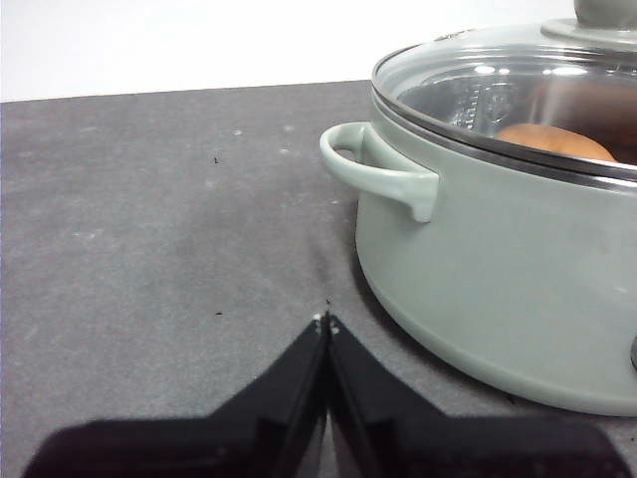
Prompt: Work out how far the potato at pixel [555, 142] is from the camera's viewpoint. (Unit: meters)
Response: 0.298m

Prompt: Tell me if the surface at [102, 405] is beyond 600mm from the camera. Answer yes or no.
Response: No

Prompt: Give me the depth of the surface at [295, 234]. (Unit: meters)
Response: 0.379m

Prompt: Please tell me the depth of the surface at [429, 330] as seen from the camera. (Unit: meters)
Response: 0.237m

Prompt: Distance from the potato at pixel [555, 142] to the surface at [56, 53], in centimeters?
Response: 70.6cm

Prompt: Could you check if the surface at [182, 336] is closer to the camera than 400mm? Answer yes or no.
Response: Yes

